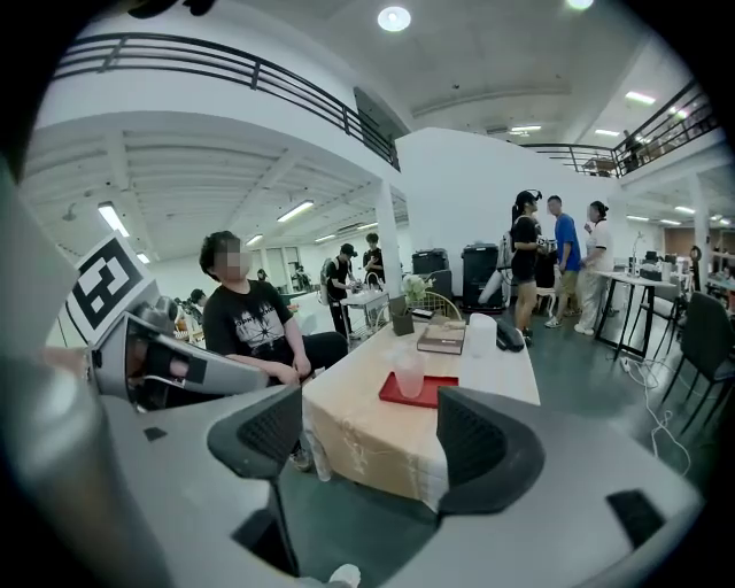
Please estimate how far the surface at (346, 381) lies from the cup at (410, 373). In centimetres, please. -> 21.9 centimetres
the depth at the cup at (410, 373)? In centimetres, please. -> 38.5 centimetres
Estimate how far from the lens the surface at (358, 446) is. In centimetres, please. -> 34.3 centimetres
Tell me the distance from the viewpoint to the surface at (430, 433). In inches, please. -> 11.3 inches
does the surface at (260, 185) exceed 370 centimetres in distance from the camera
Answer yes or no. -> no
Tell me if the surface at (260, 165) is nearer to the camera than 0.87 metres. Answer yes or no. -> no
